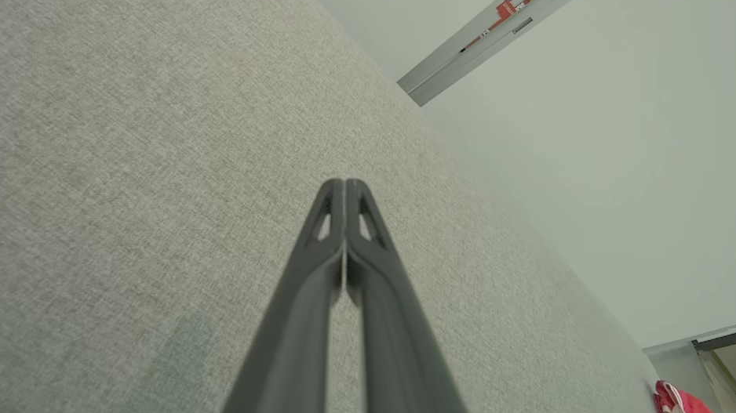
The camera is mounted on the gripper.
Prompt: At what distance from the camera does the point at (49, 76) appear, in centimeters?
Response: 14.3

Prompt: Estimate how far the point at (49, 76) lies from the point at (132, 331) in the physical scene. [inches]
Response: 4.4

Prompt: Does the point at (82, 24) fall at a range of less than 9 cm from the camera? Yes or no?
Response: No

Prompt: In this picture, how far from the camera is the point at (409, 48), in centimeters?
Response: 69.3

